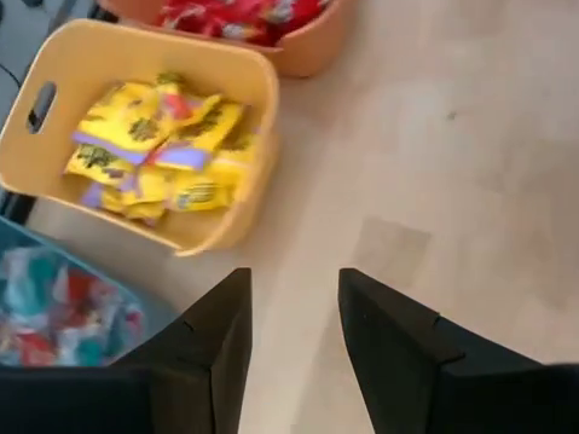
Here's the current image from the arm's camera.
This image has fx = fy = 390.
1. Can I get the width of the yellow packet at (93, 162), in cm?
2.9 cm
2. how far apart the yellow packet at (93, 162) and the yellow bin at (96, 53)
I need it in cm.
8.9 cm
